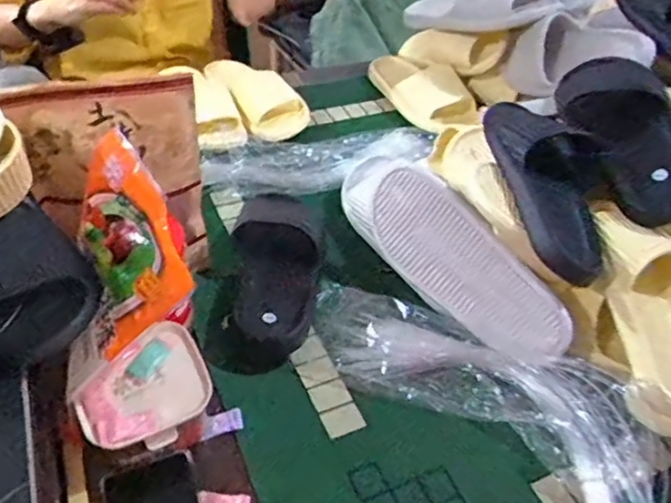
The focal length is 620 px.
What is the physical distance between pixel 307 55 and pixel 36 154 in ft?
3.71

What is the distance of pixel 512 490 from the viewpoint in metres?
0.57

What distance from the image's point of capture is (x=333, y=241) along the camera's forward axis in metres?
0.79

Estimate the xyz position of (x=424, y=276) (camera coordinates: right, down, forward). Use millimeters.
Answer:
(98, 28, 686)

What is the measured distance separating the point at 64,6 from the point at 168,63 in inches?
8.58

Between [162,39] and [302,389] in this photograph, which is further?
[162,39]

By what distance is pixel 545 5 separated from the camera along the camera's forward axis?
3.162ft

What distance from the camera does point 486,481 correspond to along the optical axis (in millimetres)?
574

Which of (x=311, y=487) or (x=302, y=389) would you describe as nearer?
(x=311, y=487)

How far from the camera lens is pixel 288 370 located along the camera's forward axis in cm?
64.4

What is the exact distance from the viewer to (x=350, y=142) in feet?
3.08

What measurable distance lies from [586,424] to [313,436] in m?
0.26

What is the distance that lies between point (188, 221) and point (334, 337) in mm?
206

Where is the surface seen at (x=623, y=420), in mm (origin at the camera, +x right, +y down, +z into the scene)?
(272, 160, 587)

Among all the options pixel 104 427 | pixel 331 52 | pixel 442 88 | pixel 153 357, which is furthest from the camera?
pixel 331 52

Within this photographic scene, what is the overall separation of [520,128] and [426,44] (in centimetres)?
44.0

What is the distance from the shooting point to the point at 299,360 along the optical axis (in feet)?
2.15

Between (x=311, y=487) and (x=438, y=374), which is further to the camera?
(x=438, y=374)

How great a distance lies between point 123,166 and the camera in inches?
21.04

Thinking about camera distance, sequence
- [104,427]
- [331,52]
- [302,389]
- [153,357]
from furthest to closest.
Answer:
1. [331,52]
2. [302,389]
3. [153,357]
4. [104,427]

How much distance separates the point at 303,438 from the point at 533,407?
227 millimetres

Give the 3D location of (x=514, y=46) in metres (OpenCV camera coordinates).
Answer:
(0.278, -0.318, 0.963)

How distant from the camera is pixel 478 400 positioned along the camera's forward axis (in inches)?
24.38
